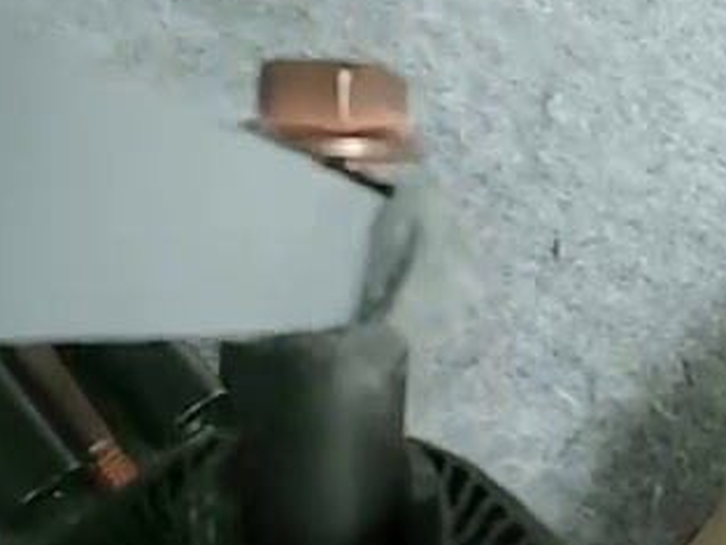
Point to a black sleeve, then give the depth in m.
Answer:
(312, 436), 0.112 m

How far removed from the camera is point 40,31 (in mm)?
250

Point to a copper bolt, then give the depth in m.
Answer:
(331, 108), 0.099 m

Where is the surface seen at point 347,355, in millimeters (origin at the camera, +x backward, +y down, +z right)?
(-110, 9, -2)

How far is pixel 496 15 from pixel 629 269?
9.8 cm

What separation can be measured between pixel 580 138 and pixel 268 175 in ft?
0.79

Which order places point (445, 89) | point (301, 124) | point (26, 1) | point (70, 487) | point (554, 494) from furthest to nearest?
1. point (445, 89)
2. point (26, 1)
3. point (554, 494)
4. point (70, 487)
5. point (301, 124)

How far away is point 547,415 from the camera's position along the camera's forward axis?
0.798ft

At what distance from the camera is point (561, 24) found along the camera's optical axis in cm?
34.5

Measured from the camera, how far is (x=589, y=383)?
255mm

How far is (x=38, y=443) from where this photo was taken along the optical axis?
0.580ft

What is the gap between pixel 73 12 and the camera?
259 millimetres

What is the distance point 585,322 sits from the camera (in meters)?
0.27

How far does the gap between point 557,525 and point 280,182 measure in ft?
0.52

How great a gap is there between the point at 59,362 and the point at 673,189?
0.20 m

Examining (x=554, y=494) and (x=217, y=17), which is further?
(x=217, y=17)

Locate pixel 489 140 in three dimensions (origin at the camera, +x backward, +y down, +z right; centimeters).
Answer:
(-29.4, -3.7, 3.6)

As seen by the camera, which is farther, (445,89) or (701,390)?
(445,89)

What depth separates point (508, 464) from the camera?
0.23 m
